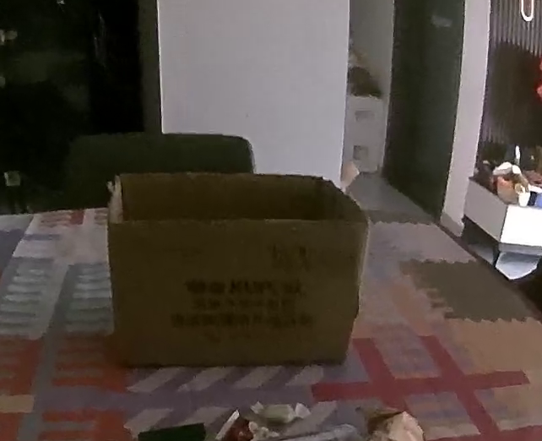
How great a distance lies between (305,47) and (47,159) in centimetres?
93.0

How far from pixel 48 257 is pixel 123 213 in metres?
0.216

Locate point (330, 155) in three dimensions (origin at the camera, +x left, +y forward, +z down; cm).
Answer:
(-20.7, 177.3, -22.7)

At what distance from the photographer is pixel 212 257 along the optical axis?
444 mm

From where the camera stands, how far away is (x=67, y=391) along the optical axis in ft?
1.419

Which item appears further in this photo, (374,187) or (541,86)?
(374,187)

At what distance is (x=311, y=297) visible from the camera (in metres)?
0.476

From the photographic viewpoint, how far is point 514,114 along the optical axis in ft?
8.779

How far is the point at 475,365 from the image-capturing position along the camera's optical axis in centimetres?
53.8

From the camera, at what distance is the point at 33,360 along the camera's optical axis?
0.470 meters

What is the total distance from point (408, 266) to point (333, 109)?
3.452ft

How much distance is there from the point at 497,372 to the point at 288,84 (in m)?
1.283

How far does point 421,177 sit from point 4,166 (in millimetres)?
2724

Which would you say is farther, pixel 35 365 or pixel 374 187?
pixel 374 187

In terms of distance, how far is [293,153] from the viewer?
68.58 inches

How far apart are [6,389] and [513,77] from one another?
113.31 inches

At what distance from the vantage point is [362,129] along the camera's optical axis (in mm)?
3902

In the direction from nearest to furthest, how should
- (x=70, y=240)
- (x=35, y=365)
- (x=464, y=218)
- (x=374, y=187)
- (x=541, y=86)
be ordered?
(x=35, y=365) → (x=70, y=240) → (x=541, y=86) → (x=464, y=218) → (x=374, y=187)

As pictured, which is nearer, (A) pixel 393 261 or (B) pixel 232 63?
(A) pixel 393 261

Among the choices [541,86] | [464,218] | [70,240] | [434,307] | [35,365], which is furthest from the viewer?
[464,218]

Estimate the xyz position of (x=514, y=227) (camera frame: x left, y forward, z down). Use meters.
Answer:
(-1.250, 2.459, -0.027)

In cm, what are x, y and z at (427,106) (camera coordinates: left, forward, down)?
(-108.9, 341.7, -81.2)

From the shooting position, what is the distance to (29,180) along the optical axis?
65.49 inches
